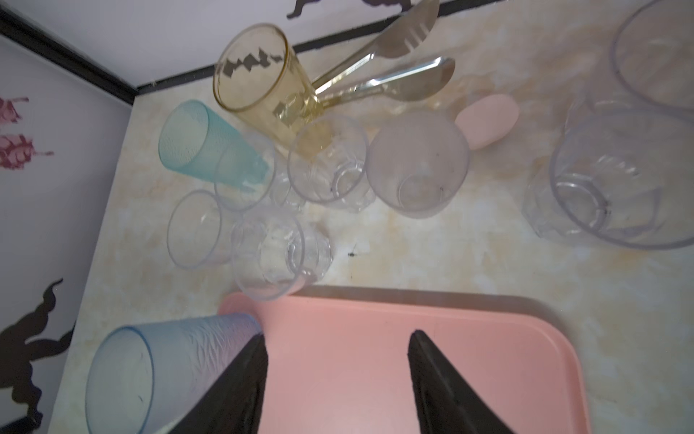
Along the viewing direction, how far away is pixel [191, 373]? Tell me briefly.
It's 0.205m away.
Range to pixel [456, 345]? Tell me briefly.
It's 0.231m away.
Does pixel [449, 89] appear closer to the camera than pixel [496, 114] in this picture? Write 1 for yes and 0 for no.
0
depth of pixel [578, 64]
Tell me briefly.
Roughly 0.246m.
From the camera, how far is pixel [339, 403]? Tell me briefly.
It's about 0.258m away.
